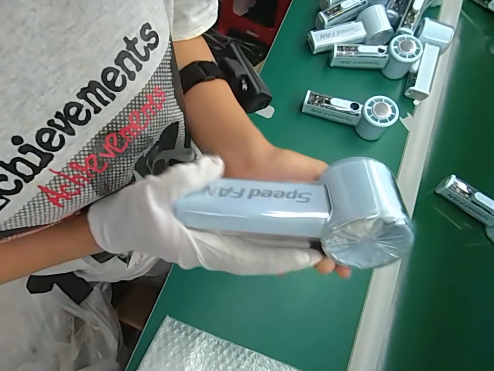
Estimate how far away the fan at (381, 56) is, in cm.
59.5
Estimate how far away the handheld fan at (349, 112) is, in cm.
55.3
